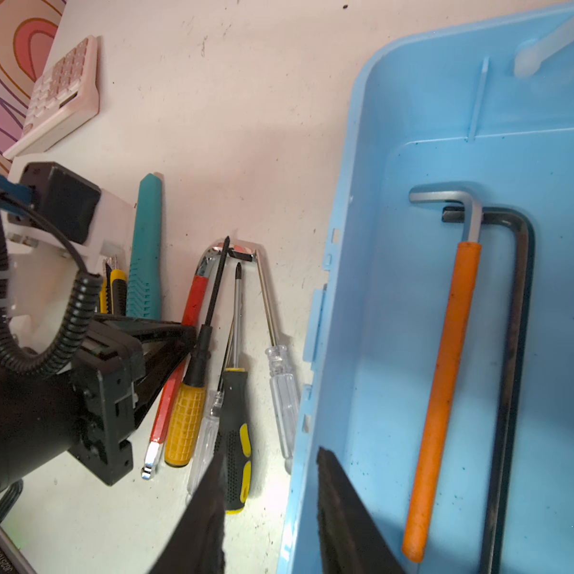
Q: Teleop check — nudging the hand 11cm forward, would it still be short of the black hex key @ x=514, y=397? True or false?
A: false
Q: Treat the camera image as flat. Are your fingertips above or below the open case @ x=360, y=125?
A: below
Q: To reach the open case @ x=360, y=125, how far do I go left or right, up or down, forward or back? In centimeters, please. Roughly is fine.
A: right 5, up 8, forward 11
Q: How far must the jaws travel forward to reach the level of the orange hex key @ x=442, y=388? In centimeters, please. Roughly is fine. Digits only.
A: 7
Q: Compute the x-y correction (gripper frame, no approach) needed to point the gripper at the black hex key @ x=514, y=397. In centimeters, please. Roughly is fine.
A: right 13, down 3
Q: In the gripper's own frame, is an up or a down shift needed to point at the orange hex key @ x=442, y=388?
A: down
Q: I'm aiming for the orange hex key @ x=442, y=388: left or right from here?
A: right
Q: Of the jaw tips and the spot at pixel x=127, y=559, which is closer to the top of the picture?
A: the jaw tips
